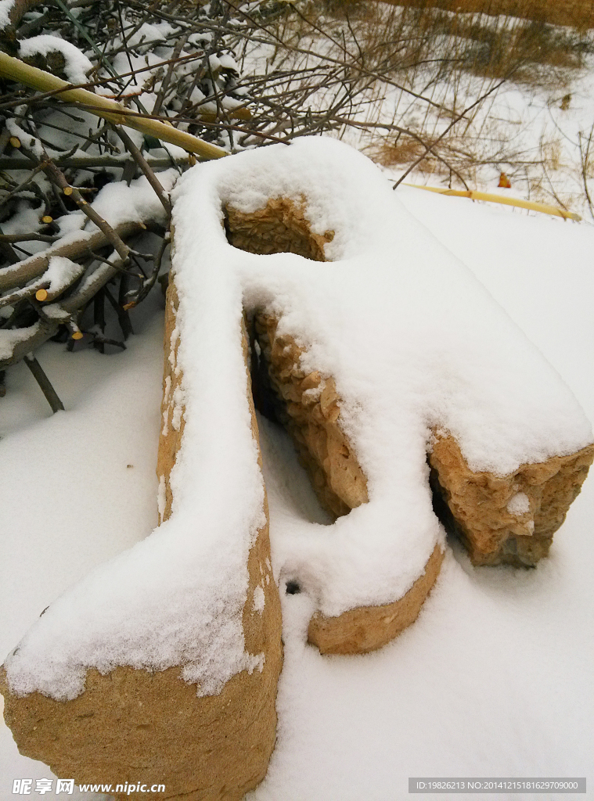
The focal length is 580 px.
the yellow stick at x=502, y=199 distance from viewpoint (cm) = 227
